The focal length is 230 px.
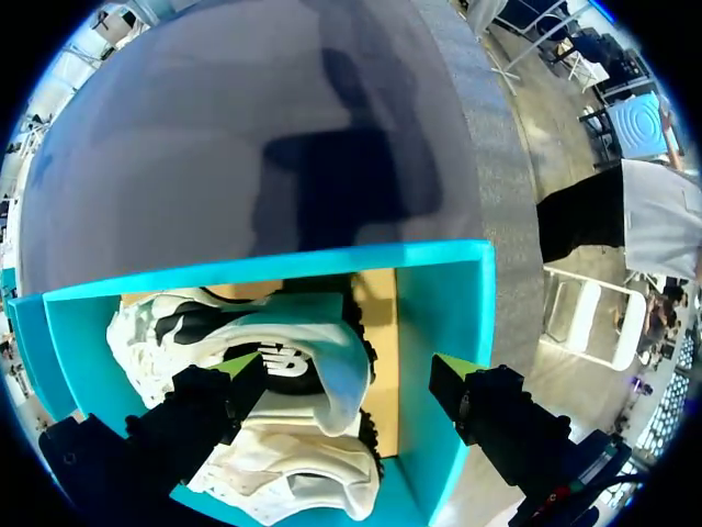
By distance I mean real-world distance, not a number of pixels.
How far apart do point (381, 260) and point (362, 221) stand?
0.143m

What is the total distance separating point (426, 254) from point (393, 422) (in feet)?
0.816

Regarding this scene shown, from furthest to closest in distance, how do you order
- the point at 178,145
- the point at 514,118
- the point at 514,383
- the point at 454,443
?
1. the point at 514,118
2. the point at 178,145
3. the point at 454,443
4. the point at 514,383

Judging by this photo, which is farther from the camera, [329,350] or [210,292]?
[210,292]

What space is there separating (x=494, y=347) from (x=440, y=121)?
11.57 inches

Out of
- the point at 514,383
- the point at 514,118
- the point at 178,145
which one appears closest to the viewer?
the point at 514,383

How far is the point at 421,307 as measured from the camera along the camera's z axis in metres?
0.167

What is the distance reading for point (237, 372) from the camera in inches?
2.96

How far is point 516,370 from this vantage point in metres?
0.261

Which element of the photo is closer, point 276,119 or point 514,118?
point 276,119

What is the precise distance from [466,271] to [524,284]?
0.771 feet

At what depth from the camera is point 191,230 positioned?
0.674 feet

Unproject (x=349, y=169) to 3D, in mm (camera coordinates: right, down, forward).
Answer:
(0, -99, 218)

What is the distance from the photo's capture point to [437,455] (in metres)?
0.129

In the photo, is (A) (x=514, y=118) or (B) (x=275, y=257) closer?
(B) (x=275, y=257)

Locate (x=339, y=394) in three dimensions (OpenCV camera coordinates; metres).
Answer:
(-0.005, 0.064, 0.106)

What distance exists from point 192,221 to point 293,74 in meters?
0.209

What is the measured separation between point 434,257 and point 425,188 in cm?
16.6

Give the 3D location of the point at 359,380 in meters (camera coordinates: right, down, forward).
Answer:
(0.006, 0.064, 0.123)

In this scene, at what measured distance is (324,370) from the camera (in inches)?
4.52

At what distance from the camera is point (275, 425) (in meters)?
0.198

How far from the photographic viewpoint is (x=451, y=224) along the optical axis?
0.231 m

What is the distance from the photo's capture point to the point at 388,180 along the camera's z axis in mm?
222
